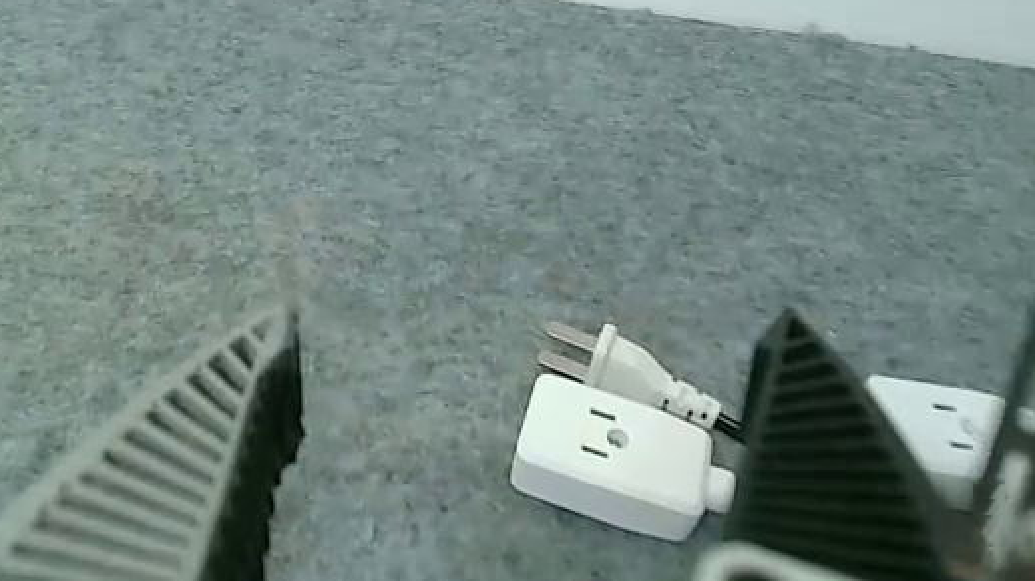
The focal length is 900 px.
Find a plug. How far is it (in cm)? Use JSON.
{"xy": [602, 454], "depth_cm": 23.6}
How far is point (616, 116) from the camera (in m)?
0.370
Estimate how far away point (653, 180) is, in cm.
34.1
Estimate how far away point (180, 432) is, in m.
0.096
